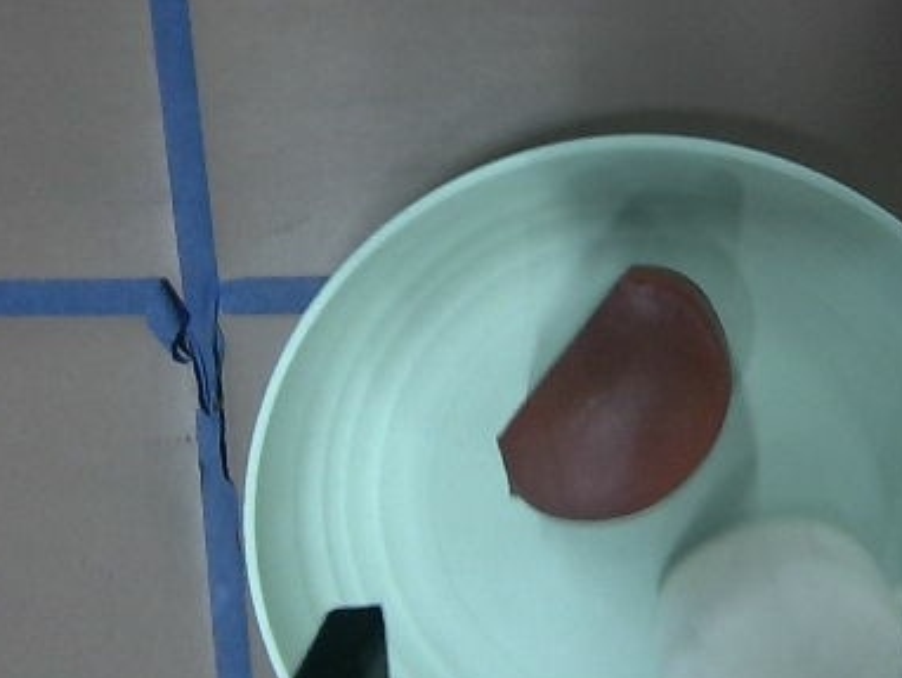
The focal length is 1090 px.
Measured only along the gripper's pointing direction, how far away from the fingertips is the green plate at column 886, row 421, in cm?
12.0 centimetres

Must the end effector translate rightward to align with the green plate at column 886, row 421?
yep

